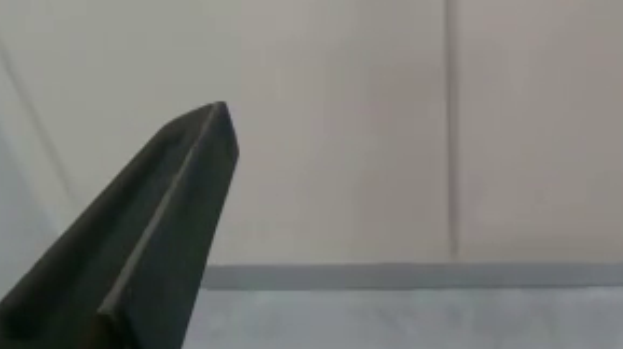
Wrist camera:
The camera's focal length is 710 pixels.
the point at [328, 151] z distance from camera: 0.66 m
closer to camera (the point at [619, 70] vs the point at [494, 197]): the point at [619, 70]
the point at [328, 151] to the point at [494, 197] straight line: 0.17 m
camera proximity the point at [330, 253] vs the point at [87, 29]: the point at [87, 29]
